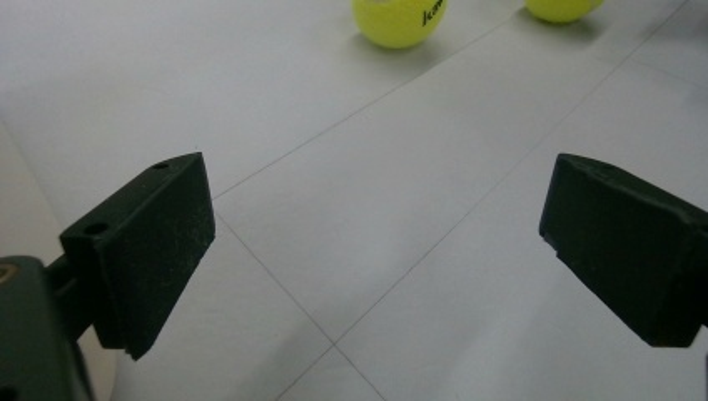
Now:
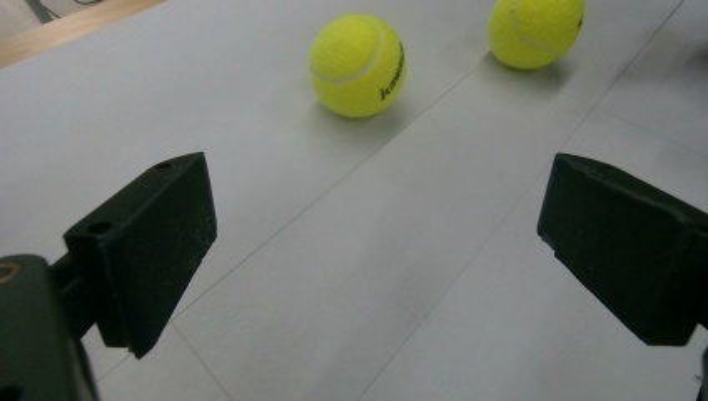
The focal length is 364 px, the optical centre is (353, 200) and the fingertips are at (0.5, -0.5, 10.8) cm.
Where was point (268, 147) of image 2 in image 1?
[304, 68]
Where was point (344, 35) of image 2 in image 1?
out of view
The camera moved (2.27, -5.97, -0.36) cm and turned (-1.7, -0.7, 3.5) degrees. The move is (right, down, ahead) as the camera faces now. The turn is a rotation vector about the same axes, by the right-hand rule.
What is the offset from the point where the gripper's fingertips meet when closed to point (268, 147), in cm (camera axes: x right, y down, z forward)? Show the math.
In image 1: (304, 68)
Lens distortion: small
Without the rotation = (304, 68) rotated by (1.7, 0.7, -3.5) degrees = (300, 59)
Disparity in y = 59 - 147 = -88 px
Pixels from centre = 59 - 200 = -141 px
Depth = (focal length · move down - pixels from centre · move ahead) / disparity = (364 · (-5.97) - (-141) · (-0.36)) / (-88) = (-2173.08 - 50.76) / (-88) = -2223.84 / (-88) = 25.3 cm
Right of the camera = (x - centre x) · depth / focal length = (268 - 353) · 25.3 / 364 = -5.9 cm
Down from the camera = (y - centre y) · depth / focal length = (147 - 200) · 25.3 / 364 = -3.7 cm
Offset = (right, down, depth) - fingertips = (-5.9, -3.7, 25.3) - (0.5, -0.5, 10.8) = (-6.4, -3.2, 14.5) cm
Would the fingertips close on that exact spot? no
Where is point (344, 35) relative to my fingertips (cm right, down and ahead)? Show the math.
In image 1: out of view, so can't triangulate
Estimated depth ≈ 21.8 cm
Right of the camera = (x - centre x) · depth / focal length = (344 - 353) · 21.8 / 364 = -0.5 cm
Down from the camera = (y - centre y) · depth / focal length = (35 - 200) · 21.8 / 364 = -9.9 cm
Offset = (right, down, depth) - fingertips = (-0.5, -9.9, 21.8) - (0.5, -0.5, 10.8) = (-1.0, -9.4, 11.0) cm
Would the fingertips close on that exact spot? no
